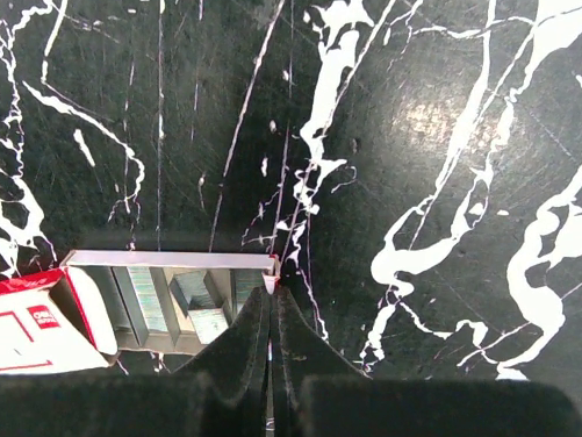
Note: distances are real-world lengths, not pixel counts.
[INFO] range the point at 559,191 to the point at 390,372: 8.4 cm
[INFO] larger camera distance the point at 90,206 or the point at 346,1: the point at 90,206
[INFO] the point at 495,22 z-depth: 10.4 cm
[INFO] 3D dist the point at 495,22 to the point at 346,1: 3.3 cm
[INFO] depth order the point at 390,372 vs the point at 559,191 - farther: the point at 390,372
